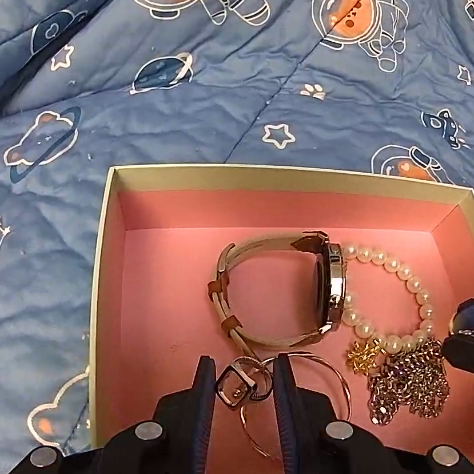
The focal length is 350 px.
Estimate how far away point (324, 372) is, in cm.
16.4
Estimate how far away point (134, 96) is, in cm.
22.3
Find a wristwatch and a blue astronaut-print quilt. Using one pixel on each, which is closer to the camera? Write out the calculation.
Wristwatch: at (331, 264), depth ~ 14.8 cm
Blue astronaut-print quilt: at (350, 30), depth ~ 23.8 cm
Comparison: 14.8 < 23.8
Closer: wristwatch
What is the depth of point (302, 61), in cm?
25.5
